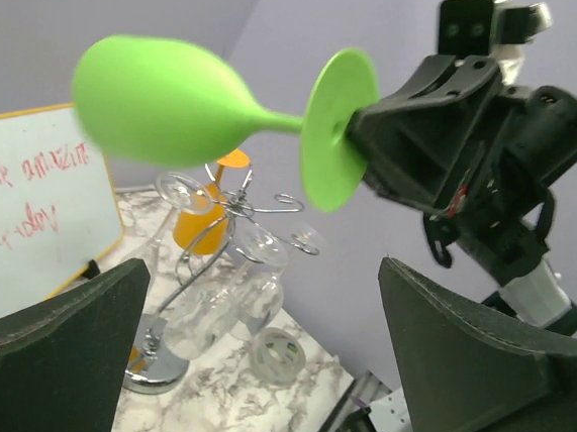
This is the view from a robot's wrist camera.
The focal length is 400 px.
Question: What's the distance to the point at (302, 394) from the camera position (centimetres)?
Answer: 77.8 cm

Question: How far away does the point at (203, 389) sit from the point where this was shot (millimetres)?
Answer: 662 mm

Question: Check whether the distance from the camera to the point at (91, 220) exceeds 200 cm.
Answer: nope

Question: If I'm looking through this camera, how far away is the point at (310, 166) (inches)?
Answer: 6.9 in

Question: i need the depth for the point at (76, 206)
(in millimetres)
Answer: 678 mm

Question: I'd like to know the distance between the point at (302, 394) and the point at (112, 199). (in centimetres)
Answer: 54.0 cm

